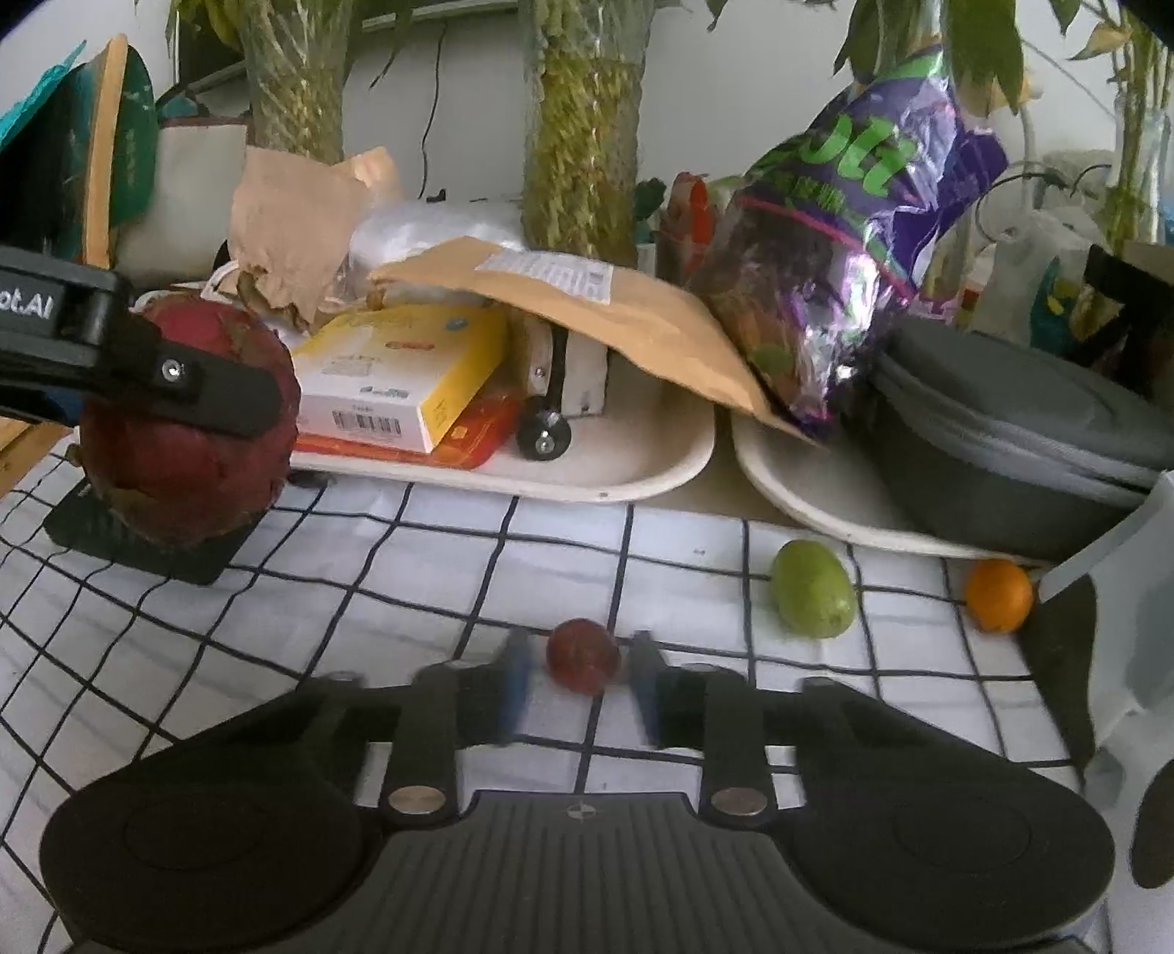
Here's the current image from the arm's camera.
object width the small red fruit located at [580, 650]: 0.022 meters
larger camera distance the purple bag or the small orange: the purple bag
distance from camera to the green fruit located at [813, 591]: 0.167 meters
